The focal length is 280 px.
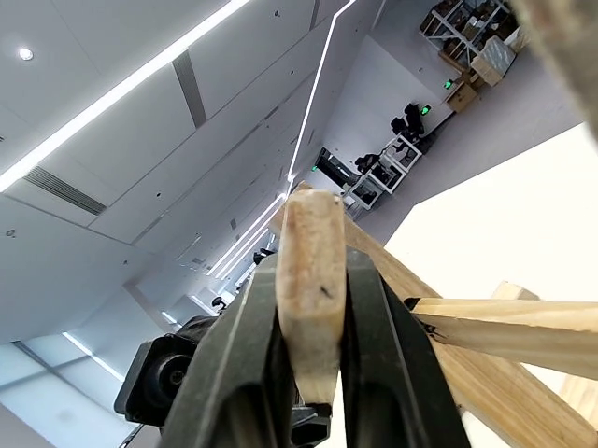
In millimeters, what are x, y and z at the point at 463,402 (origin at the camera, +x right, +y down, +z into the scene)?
(80, 83, 143)

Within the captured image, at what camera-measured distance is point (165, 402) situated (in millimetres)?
159

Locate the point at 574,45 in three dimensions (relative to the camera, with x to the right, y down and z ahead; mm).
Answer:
(99, -71, 100)

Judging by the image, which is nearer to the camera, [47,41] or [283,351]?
[283,351]

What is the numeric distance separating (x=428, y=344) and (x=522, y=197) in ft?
1.441

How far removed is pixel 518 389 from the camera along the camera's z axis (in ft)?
0.469

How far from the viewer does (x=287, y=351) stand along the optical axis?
6.7 cm

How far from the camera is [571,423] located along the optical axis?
5.56 inches

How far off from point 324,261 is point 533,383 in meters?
0.154

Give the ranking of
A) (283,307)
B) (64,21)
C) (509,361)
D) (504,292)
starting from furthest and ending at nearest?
(64,21) > (504,292) > (509,361) > (283,307)

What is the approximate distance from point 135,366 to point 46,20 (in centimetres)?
210.8

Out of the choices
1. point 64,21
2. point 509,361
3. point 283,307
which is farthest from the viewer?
point 64,21

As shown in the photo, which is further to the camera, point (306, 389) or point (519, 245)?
point (519, 245)

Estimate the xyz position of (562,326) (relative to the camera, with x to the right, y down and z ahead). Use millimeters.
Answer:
(74, 26, 81)

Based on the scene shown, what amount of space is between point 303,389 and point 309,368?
1.2 centimetres

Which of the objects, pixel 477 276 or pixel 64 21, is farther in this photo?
pixel 64 21

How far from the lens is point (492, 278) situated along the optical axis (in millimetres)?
339

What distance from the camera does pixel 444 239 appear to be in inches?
20.05

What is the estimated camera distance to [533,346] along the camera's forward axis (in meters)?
0.092

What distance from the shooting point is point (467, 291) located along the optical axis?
36.2 centimetres

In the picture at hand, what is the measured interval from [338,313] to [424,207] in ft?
2.319

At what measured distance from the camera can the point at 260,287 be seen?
71 millimetres
